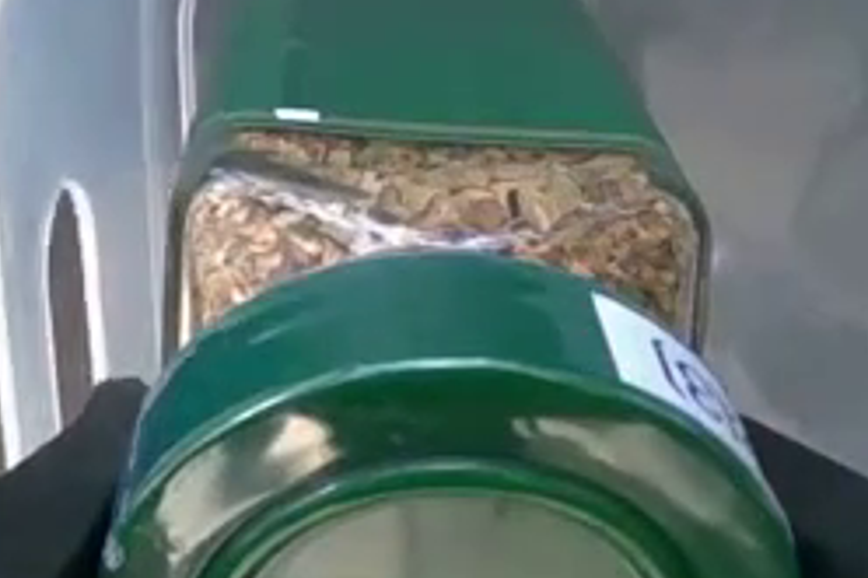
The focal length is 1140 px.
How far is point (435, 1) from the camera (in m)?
0.124
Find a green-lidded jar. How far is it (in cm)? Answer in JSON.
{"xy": [442, 425], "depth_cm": 6.6}
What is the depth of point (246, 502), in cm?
6.8
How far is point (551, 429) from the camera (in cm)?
6.5
